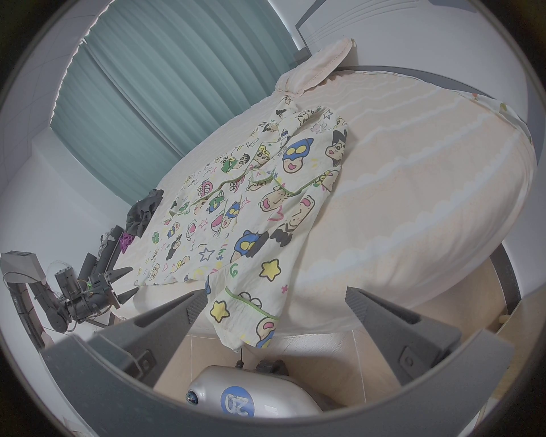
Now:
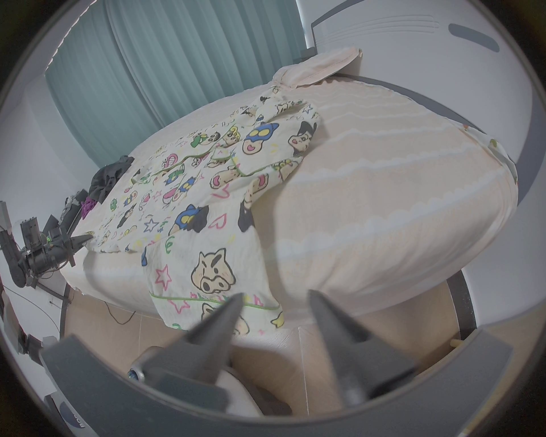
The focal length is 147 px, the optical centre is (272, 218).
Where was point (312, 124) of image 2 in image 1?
[342, 131]
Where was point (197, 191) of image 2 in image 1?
[248, 216]
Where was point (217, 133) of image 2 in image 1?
[246, 155]
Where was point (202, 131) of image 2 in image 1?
[228, 155]
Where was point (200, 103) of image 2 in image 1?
[212, 127]
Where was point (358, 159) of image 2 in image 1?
[394, 157]
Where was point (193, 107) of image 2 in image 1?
[206, 132]
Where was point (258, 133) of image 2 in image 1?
[295, 151]
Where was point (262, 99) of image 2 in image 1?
[278, 112]
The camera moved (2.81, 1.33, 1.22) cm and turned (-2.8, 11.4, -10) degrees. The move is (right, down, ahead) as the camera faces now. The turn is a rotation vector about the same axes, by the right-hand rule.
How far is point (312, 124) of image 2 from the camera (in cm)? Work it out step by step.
Same point in image 1: (342, 131)
Lens distortion: too large to triangulate
Estimated depth ≈ 17.4 cm
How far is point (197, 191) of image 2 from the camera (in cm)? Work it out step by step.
Same point in image 1: (248, 216)
Lens distortion: too large to triangulate
Estimated depth ≈ 18.0 cm
